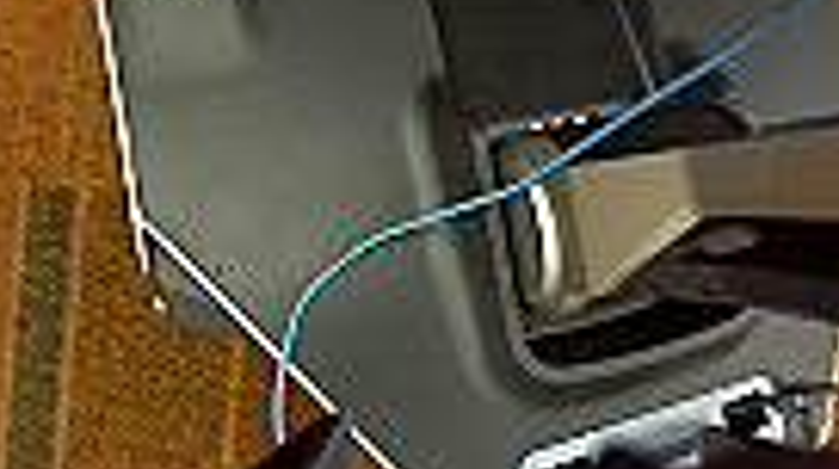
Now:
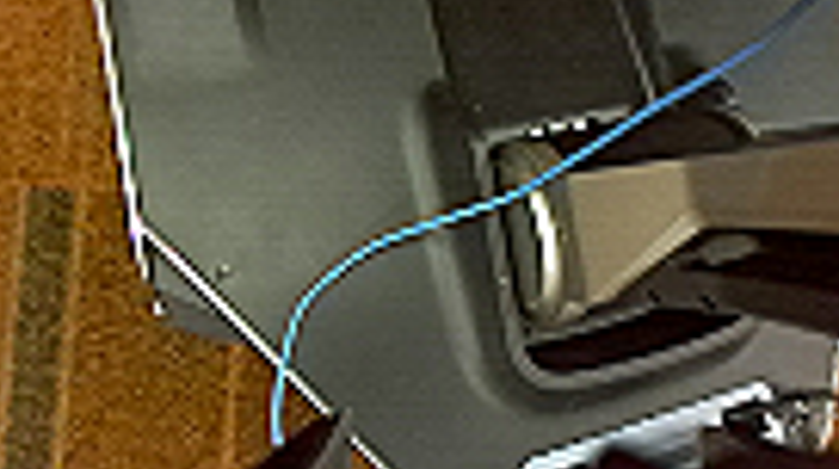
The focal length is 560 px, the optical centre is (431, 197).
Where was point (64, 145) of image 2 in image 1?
[65, 142]
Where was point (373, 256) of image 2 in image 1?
[373, 249]
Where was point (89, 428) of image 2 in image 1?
[90, 426]
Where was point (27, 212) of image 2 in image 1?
[28, 210]
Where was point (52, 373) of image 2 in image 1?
[53, 370]
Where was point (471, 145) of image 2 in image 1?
[471, 139]
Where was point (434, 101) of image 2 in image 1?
[434, 97]
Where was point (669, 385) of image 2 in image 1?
[669, 379]
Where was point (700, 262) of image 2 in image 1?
[700, 252]
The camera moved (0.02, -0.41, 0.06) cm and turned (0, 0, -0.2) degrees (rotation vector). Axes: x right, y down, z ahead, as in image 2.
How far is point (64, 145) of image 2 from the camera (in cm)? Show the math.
In image 1: (65, 142)
Lens distortion: small
Corrected for the turn = (65, 142) rotated by (0, 0, 0.2) degrees = (65, 141)
Parallax in y = 141 − 145 = -4 px, too small to triangulate
Depth ≈ 61.5 cm
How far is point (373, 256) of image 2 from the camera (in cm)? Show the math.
In image 1: (373, 249)
Lens distortion: small
Corrected for the turn = (373, 249) rotated by (0, 0, 0.2) degrees = (373, 249)
Parallax in y = 249 − 256 = -7 px, too small to triangulate
Depth ≈ 38.2 cm
